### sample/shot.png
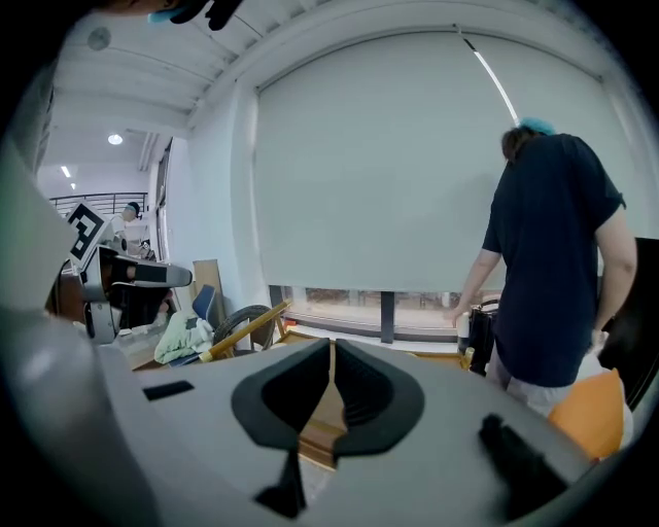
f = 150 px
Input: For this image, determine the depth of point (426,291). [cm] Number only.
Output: 69.3
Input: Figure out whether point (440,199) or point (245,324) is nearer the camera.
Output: point (440,199)
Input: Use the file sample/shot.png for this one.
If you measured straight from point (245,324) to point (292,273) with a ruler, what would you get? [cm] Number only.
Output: 53.8
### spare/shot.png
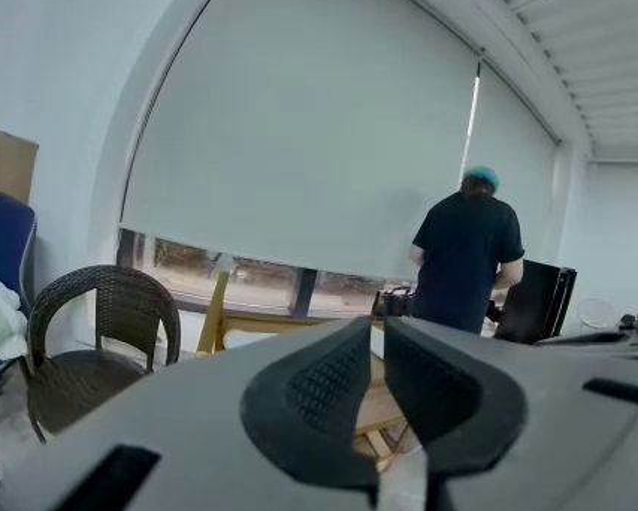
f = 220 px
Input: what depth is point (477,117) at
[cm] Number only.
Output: 115.2
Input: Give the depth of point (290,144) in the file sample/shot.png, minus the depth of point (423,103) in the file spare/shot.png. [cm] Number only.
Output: -15.1
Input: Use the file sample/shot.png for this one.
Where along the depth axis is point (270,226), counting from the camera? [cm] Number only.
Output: 104.6
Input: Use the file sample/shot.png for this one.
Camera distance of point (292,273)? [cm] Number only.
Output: 102.4
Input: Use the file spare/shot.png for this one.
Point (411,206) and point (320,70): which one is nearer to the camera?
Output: point (320,70)
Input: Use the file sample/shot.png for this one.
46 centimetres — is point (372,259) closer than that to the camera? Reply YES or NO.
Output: NO
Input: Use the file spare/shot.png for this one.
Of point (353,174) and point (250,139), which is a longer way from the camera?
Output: point (353,174)
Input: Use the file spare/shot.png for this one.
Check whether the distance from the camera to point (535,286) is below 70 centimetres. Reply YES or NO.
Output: NO
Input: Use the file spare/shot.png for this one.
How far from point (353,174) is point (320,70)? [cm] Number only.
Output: 54.2
